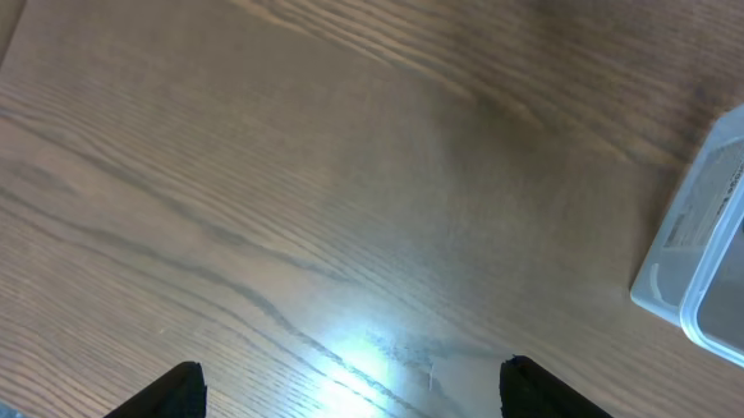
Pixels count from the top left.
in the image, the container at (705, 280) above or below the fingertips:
above
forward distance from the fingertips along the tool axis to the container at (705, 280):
12.4 cm
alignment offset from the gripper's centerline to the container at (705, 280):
right 18.9 cm, down 5.4 cm
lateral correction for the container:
right
